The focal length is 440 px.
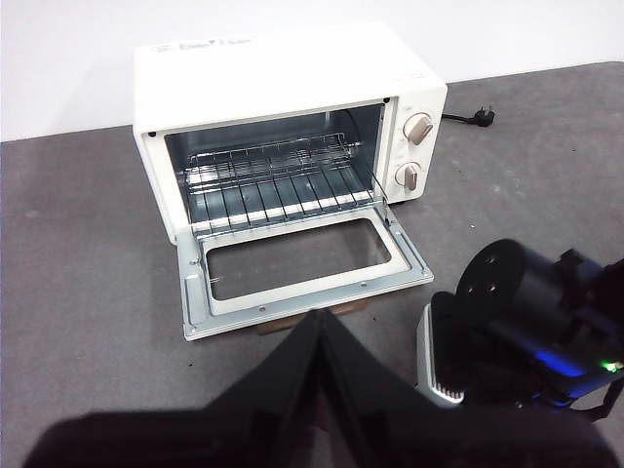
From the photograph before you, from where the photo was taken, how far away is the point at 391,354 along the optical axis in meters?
0.509

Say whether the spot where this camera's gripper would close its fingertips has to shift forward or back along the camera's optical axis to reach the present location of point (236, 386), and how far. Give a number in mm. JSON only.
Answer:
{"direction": "back", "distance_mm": 36}

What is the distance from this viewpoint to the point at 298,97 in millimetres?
498

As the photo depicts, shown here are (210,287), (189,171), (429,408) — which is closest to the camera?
(429,408)

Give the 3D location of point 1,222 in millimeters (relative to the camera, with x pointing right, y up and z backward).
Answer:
(-467, 17, -652)

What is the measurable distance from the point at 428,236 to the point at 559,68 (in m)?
0.659

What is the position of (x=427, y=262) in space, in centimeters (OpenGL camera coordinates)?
(14.8, -3.9, -60.5)

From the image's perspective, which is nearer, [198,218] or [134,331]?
[134,331]

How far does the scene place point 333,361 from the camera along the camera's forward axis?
0.097 m

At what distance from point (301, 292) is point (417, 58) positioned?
12.96 inches

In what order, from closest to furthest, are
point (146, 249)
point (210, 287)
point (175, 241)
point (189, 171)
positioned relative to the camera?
point (210, 287)
point (175, 241)
point (146, 249)
point (189, 171)

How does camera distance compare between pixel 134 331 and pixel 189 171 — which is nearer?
pixel 134 331

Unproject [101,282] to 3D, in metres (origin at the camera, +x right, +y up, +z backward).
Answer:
(-0.283, -0.062, -0.577)

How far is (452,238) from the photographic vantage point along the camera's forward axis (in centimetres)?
63.6

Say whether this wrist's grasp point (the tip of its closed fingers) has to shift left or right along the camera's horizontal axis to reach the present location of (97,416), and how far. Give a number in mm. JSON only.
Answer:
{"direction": "left", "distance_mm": 30}

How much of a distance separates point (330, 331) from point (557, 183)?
731 millimetres

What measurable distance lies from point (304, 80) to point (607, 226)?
0.492 meters

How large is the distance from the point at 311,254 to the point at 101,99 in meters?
0.498

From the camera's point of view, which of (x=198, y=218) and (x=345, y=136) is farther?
(x=345, y=136)

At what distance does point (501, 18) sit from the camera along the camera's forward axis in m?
0.894

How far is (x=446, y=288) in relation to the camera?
0.574 m

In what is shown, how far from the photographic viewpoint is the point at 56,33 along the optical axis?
0.699 m

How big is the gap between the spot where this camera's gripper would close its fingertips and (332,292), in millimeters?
387

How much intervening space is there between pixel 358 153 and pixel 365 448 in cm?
60.8

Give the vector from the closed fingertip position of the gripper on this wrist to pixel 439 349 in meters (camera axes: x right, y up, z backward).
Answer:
(0.096, -0.064, -0.236)

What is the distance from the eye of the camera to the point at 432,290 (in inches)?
22.52

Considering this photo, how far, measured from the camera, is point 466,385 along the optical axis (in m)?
0.339
